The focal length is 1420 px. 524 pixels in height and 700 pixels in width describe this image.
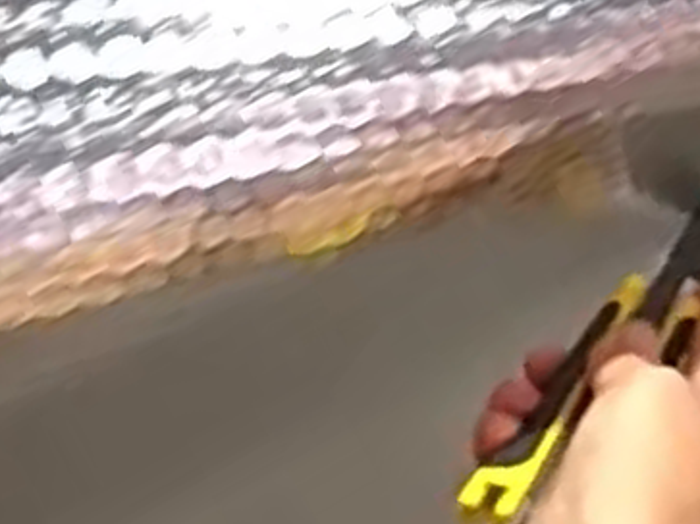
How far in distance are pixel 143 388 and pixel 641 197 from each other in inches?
7.57

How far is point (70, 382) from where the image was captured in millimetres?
425

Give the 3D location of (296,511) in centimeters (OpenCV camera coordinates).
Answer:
(-1.6, 7.4, 43.0)

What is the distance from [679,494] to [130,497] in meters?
0.158

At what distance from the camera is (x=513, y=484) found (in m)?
0.425

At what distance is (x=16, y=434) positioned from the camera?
42.1cm

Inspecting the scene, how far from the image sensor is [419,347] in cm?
44.2

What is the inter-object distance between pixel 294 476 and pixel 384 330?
0.052 metres

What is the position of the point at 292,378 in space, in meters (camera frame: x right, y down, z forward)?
(-0.017, 0.035, 0.434)

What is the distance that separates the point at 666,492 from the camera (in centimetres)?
38.3

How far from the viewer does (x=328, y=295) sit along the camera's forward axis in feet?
1.437

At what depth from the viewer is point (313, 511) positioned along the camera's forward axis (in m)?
0.430

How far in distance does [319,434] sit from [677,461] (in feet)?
0.353

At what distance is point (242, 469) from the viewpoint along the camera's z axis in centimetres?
42.9

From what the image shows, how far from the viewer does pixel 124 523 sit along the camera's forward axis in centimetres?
42.2

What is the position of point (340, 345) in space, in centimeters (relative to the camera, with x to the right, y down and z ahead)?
(-0.3, 2.6, 43.7)
